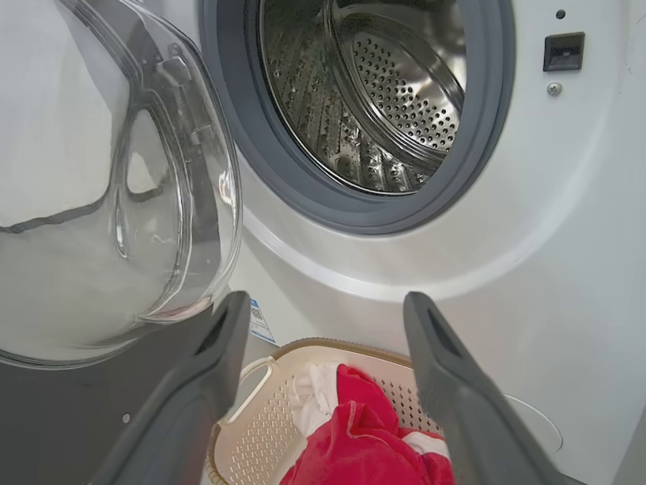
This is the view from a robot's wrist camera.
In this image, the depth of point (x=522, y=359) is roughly 37.7 cm.
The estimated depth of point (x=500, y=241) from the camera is 33.9 cm.
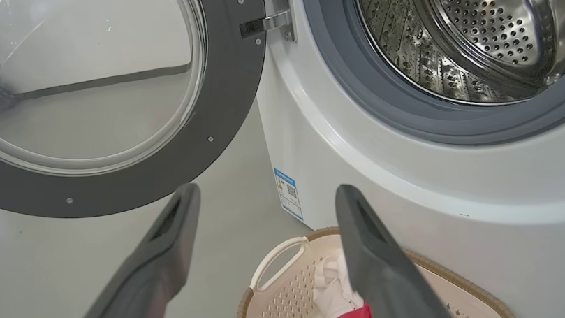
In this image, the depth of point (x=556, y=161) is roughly 30.2 cm.
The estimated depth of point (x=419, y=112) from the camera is 39.4 cm.
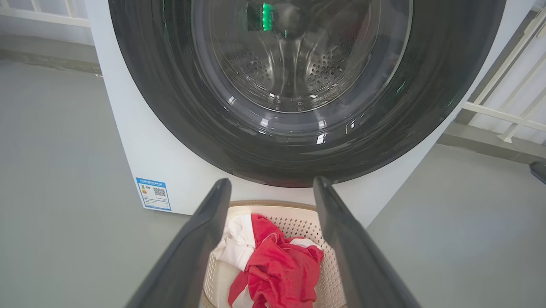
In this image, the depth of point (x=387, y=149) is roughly 35.7 cm.
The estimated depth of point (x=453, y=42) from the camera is 25.2 cm.
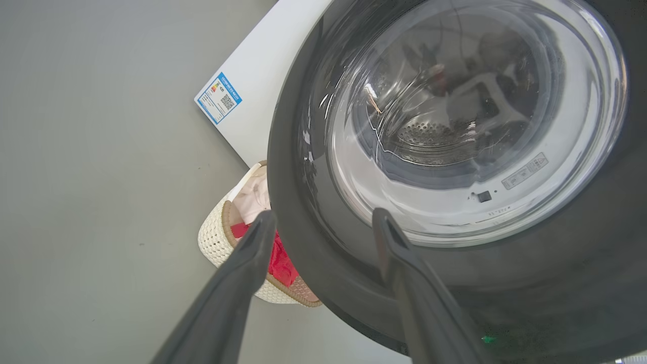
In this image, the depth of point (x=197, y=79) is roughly 64.7 cm.
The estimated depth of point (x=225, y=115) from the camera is 58.1 cm.
